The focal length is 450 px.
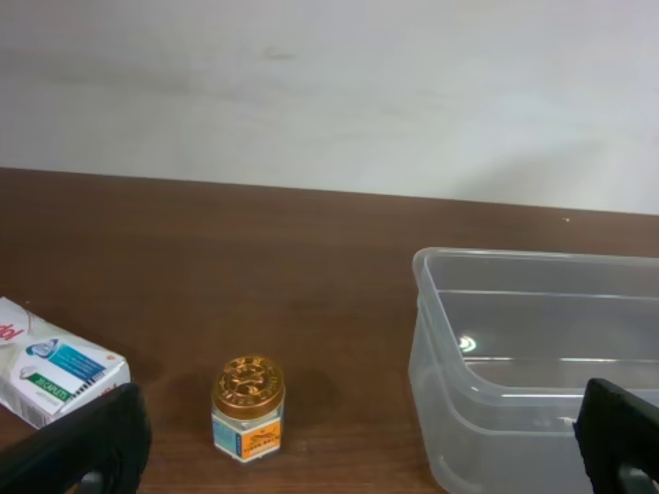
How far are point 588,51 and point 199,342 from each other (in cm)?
57.6

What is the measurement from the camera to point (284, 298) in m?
0.41

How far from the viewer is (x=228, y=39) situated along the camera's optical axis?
1.772 ft

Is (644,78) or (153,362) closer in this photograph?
(153,362)

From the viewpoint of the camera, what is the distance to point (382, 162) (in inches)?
24.19

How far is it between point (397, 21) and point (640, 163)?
1.361 feet

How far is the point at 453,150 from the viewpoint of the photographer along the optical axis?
0.61m

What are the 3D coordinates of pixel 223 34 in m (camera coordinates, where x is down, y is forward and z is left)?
(-0.251, 0.538, 0.125)

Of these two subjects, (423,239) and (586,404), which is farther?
(423,239)

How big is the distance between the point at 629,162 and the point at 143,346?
0.67 meters

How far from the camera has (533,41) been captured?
0.54 meters

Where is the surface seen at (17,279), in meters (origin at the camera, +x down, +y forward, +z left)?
(0.028, 0.410, 0.271)

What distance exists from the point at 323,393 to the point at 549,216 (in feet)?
1.54

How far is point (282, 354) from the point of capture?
347mm

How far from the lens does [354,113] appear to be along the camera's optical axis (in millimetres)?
583

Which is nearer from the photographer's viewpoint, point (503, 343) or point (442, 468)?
point (442, 468)

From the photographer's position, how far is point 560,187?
2.078ft

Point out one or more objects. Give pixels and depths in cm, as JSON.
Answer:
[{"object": "gold lid", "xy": [247, 409], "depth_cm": 24.3}]
